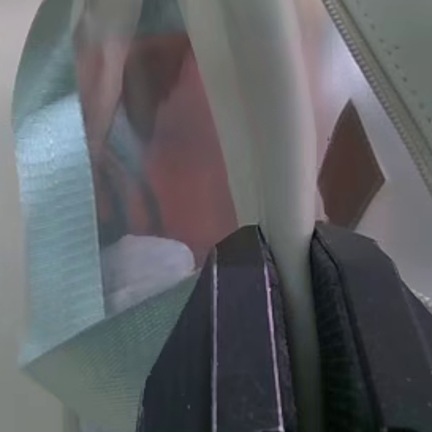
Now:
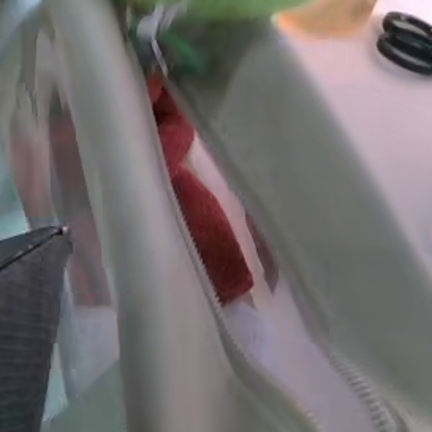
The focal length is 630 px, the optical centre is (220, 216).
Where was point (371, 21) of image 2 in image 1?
out of view
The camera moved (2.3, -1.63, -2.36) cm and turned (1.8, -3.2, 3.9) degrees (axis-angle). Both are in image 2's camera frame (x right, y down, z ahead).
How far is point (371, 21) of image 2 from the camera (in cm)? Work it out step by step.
In image 1: out of view, so can't triangulate
Depth ≈ 45.9 cm
